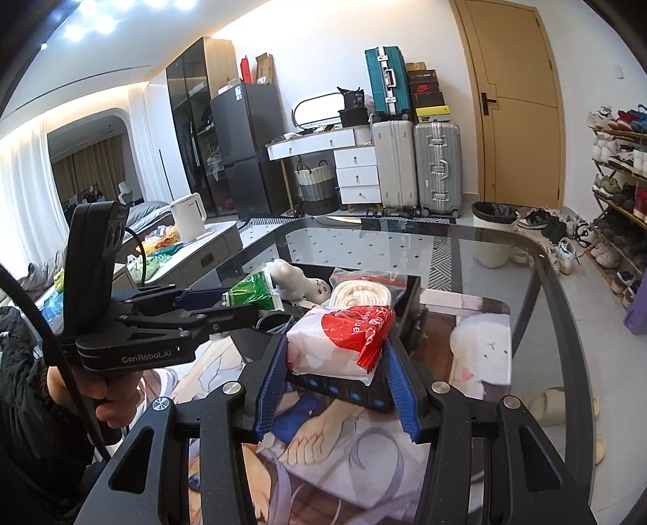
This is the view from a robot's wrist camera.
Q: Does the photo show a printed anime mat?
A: yes
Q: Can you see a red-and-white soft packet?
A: yes
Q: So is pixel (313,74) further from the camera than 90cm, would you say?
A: yes
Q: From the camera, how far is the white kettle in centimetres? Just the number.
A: 110.3
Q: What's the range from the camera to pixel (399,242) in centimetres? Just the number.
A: 51.2
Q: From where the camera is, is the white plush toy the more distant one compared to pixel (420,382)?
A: yes
